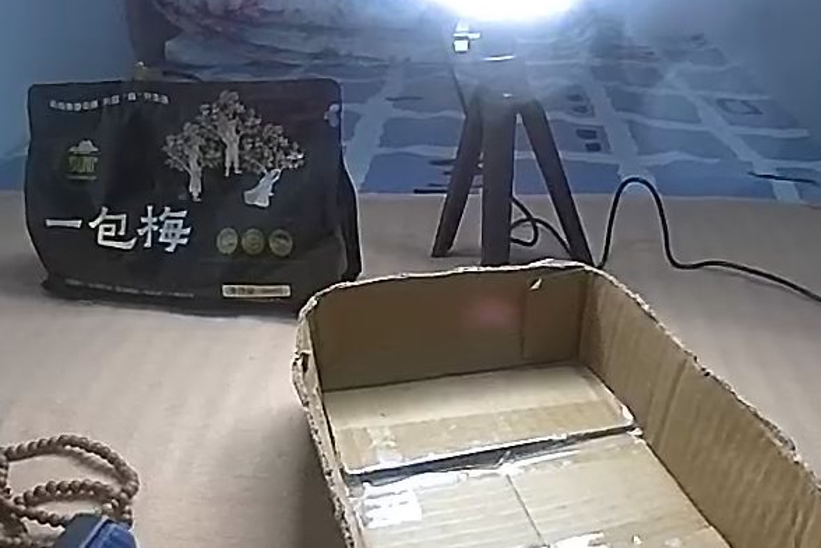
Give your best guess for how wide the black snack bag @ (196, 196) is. 15.2 centimetres
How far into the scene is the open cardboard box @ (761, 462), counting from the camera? 34.7 centimetres
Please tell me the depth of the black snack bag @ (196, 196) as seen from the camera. 54.8 centimetres
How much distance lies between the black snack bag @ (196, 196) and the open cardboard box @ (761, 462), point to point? 39.2 centimetres
